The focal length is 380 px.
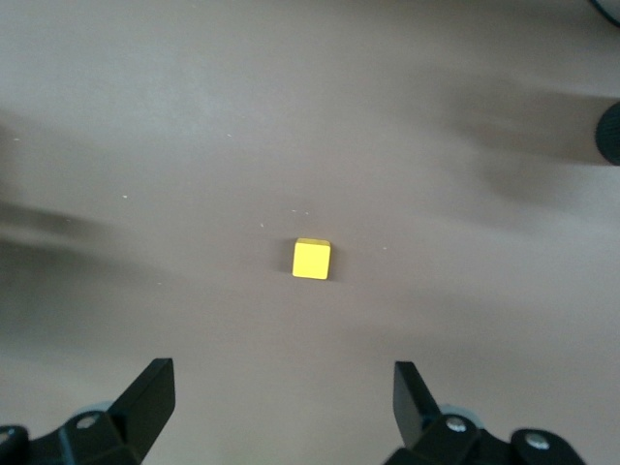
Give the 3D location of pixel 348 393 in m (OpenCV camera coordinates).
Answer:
(0.059, 0.264, 0.617)

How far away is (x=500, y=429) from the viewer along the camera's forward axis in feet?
2.02

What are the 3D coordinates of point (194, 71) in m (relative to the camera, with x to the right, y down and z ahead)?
(-0.174, -0.240, 0.548)

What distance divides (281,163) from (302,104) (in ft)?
0.30

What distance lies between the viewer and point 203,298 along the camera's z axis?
1.975 ft

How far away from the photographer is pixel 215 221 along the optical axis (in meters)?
0.58

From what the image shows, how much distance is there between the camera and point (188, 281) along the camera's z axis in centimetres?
59.9

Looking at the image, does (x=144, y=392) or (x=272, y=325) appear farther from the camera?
(x=272, y=325)

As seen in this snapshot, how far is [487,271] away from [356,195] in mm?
235

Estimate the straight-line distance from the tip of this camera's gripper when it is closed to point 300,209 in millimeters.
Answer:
421

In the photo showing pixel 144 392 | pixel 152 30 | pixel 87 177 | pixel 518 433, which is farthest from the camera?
pixel 87 177

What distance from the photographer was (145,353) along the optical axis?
0.62 meters

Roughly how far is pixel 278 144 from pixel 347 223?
15.7 cm

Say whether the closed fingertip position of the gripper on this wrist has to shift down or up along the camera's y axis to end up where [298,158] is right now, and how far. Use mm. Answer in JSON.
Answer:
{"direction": "up", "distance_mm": 173}

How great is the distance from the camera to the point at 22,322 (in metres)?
0.62

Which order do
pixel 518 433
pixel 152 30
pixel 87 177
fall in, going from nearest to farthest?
pixel 518 433 → pixel 152 30 → pixel 87 177

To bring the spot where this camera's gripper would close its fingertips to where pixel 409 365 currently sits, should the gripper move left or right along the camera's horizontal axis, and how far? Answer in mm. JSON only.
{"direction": "right", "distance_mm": 46}

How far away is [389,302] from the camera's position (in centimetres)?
59.1

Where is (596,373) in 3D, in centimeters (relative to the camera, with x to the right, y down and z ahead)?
(45.5, 22.3, 59.5)

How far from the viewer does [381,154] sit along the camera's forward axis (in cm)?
55.6

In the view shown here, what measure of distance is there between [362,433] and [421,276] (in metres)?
0.29

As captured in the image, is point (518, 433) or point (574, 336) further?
point (574, 336)

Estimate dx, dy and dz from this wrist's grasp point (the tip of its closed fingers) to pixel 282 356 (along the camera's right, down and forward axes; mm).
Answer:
(-38, 140, 448)

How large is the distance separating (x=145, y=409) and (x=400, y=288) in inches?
19.78

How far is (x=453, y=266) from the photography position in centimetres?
57.8

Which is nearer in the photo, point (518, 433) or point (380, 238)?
point (518, 433)

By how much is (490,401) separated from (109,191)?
69.8 cm
